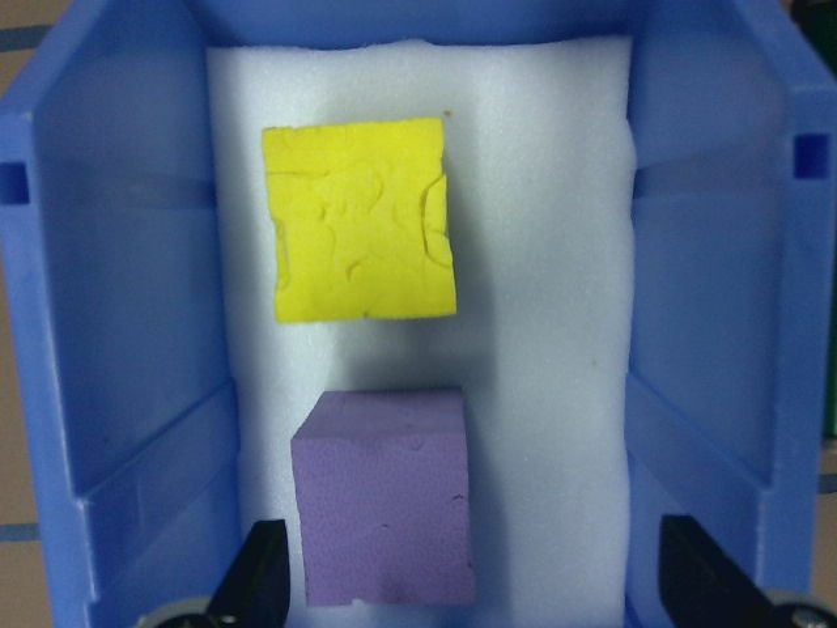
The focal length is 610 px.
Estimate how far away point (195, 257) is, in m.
0.23
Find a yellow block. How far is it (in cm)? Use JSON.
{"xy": [360, 220], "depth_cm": 19.2}
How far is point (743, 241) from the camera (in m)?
0.16
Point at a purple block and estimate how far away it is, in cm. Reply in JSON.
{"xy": [382, 497], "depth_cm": 20.4}
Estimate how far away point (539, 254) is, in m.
0.25
